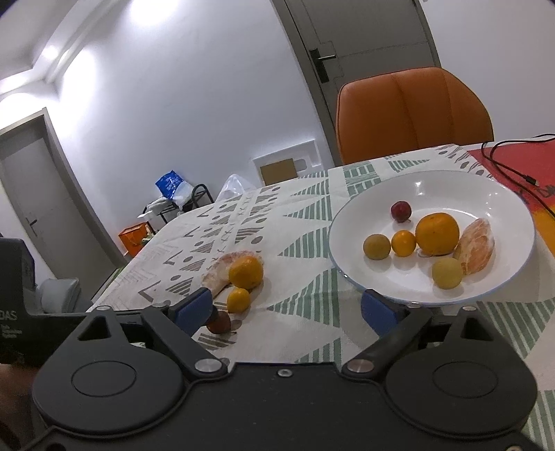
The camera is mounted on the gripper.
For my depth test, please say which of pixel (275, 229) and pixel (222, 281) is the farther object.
pixel (275, 229)

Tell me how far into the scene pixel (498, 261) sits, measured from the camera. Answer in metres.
0.164 m

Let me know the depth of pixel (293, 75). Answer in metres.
1.429 m

